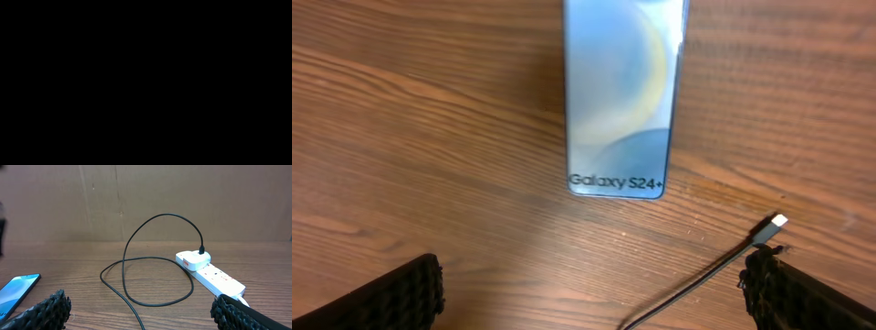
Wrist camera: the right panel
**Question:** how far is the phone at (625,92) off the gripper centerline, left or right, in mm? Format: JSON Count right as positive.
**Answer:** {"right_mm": 28}

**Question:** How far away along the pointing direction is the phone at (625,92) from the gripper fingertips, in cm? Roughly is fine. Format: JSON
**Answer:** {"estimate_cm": 13}

